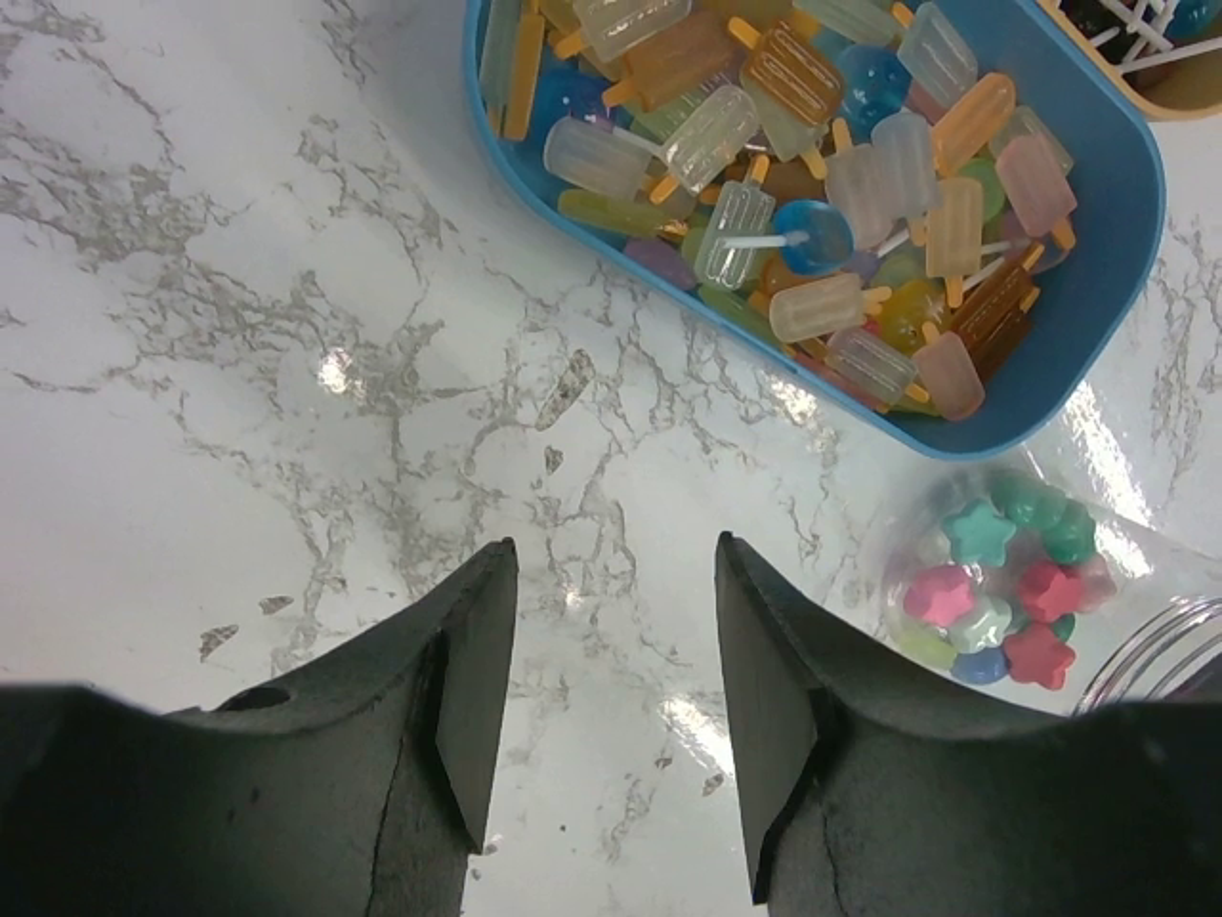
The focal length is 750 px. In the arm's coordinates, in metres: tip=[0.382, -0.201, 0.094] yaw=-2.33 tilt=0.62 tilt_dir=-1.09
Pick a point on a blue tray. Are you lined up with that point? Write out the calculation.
Blue tray: pixel (1093, 291)
Where the gripper would land if it went straight down: (555, 445)
Error right in the image ≈ 0.155 m
Error up in the image ≈ 0.045 m
Image right, in the arm's axes = (cos(yaw), sin(yaw)) = (cos(-2.33), sin(-2.33)) = (-0.688, -0.725)
Image up, in the arm's axes = (-sin(yaw), cos(yaw)) = (0.725, -0.688)
Move = error right * image right + error up * image up = 0.155 * (-0.688, -0.725) + 0.045 * (0.725, -0.688) = (-0.074, -0.143) m
New position = tip + move = (0.382, -0.201) + (-0.074, -0.143) = (0.308, -0.344) m
Distance to move = sqrt((-0.074)^2 + (-0.143)^2) = 0.161 m
Lined up (within 0.02 m)? 0.161 >= 0.02, so no
